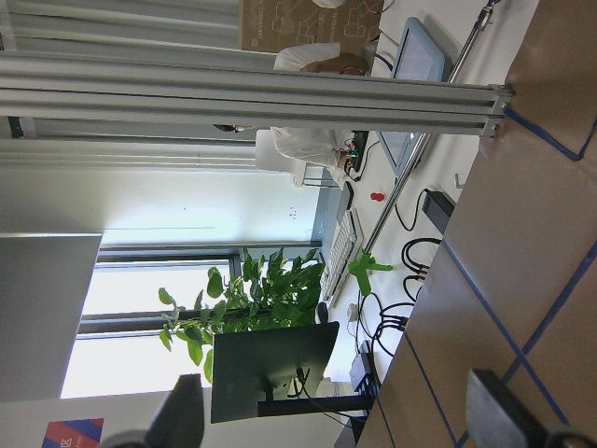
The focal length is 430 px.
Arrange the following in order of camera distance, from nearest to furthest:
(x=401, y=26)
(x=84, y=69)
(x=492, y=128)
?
(x=84, y=69), (x=492, y=128), (x=401, y=26)

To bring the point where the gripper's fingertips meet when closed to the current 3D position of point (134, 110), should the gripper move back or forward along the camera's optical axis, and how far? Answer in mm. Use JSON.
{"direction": "forward", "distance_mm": 326}

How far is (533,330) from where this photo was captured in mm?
541

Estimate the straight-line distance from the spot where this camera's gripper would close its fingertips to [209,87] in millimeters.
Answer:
406

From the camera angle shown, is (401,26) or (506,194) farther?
(401,26)

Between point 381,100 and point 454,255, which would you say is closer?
point 381,100

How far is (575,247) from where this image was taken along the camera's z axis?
47.9cm

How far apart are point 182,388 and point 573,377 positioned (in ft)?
1.653

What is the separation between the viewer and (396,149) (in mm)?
1014

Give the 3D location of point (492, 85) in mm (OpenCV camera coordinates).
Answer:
(250, -181, 565)

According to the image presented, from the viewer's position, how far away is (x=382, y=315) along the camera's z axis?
95.4cm

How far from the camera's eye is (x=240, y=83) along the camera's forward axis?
19.34 inches

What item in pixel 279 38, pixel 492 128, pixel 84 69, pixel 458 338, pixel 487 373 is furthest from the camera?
pixel 279 38

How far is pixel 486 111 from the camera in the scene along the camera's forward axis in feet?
1.863

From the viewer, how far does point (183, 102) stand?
0.488 meters

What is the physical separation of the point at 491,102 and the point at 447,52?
341mm

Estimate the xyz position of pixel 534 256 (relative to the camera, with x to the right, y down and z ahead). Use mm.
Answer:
(290, 40, 536)

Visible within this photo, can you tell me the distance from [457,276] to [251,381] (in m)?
0.692

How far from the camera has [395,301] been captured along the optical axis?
109.9 centimetres

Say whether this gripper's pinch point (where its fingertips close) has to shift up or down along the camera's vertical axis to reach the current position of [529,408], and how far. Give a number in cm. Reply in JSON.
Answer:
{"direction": "down", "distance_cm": 17.6}

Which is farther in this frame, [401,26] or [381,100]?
[401,26]

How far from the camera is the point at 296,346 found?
1.112 metres

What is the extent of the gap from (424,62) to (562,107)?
433 mm

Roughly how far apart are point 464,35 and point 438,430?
2.340 ft

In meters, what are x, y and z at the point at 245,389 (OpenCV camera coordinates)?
(-0.149, 0.452, 1.185)

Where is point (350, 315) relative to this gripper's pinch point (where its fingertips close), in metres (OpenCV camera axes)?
(0.145, 0.232, 1.209)

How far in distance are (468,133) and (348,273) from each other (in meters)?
0.910
